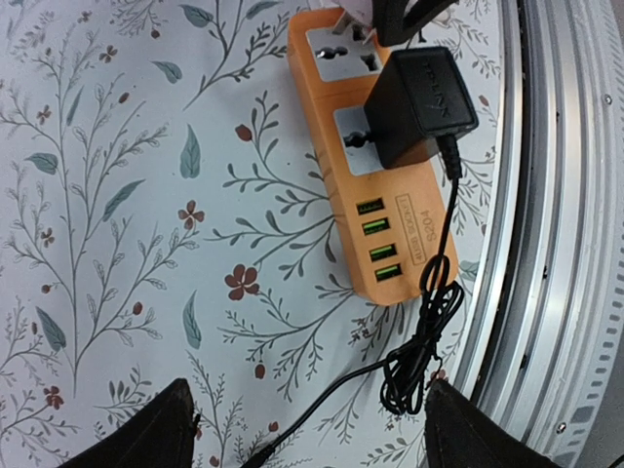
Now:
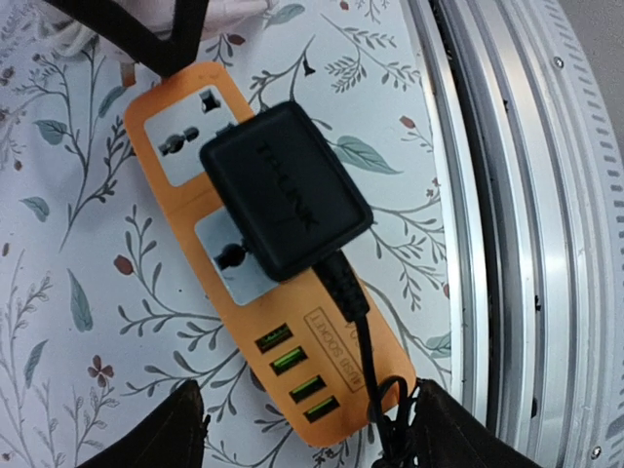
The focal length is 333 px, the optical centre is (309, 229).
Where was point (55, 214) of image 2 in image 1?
[187, 80]
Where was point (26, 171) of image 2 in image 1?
[163, 40]
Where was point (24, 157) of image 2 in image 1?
[164, 29]
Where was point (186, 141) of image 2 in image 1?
[338, 55]
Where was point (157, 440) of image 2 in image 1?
on the gripper
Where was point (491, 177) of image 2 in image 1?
[533, 164]
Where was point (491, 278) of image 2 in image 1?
[515, 238]
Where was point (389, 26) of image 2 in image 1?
[486, 28]
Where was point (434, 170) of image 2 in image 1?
[494, 140]
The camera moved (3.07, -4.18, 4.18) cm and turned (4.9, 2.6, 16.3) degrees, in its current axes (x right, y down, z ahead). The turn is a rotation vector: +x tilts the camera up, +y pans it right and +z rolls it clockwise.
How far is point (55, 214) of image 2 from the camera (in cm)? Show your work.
Same point in image 1: (187, 80)
Lens distortion: too large to triangulate
Estimated depth ≈ 13.9 cm
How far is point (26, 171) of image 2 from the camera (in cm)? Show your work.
Same point in image 1: (163, 40)
Lens distortion: too large to triangulate
Estimated depth ≈ 14.1 cm
